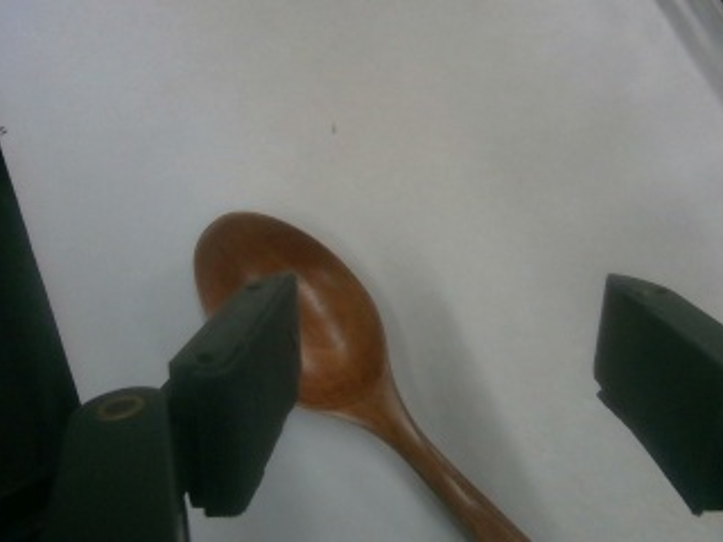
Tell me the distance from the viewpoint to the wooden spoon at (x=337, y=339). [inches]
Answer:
5.4 in, roughly.
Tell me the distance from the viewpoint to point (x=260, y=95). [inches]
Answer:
6.8 in, roughly.
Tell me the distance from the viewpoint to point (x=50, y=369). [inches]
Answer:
7.1 in, roughly.
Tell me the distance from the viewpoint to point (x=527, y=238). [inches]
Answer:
6.3 in, roughly.
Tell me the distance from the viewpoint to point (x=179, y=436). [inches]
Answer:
2.7 in, roughly.
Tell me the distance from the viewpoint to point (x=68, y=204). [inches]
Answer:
6.5 in, roughly.
